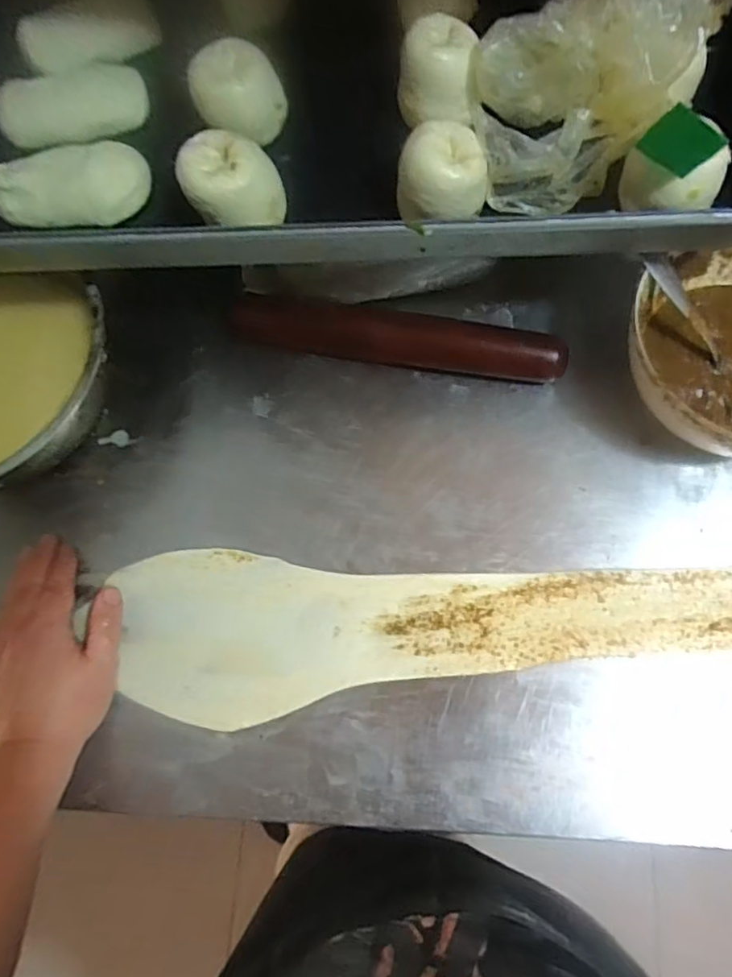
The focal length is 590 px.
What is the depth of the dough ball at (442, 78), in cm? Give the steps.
Opposite edges: (442, 13), (433, 120)
Real span ≈ 7.4 cm
Span in pixels = √((442 − 433)² + (120 − 13)²) = 107 px
Depth = focal length × real span ÷ span in pixels = 590 × 7.4 ÷ 107 = 40.8 cm
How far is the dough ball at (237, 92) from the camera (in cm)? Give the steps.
Opposite edges: (238, 37), (239, 134)
Real span ≈ 6.7 cm
Span in pixels = √((239 − 238)² + (134 − 37)²) = 97 px
Depth = focal length × real span ÷ span in pixels = 590 × 6.7 ÷ 97 = 40.8 cm
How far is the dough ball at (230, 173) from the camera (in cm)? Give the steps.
Opposite edges: (175, 177), (281, 178)
Real span ≈ 6.8 cm
Span in pixels = √((281 − 175)² + (178 − 177)²) = 106 px
Depth = focal length × real span ÷ span in pixels = 590 × 6.8 ÷ 106 = 37.8 cm
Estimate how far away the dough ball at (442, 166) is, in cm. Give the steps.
Opposite edges: (442, 120), (442, 221)
Real span ≈ 6.4 cm
Span in pixels = 221 − 120 = 101 px
Depth = focal length × real span ÷ span in pixels = 590 × 6.4 ÷ 101 = 37.4 cm
